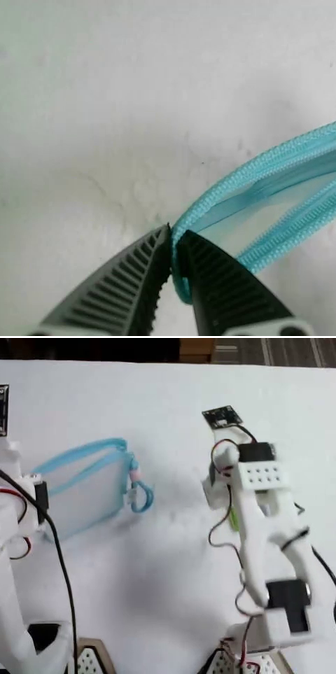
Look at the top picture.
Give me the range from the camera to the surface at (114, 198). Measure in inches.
12.9 inches

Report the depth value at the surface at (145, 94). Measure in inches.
13.9 inches

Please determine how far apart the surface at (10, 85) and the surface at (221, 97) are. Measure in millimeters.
239 millimeters

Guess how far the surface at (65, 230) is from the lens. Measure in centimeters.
32.4 centimeters

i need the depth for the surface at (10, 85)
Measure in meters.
0.374 meters

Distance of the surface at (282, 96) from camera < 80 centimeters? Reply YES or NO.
YES

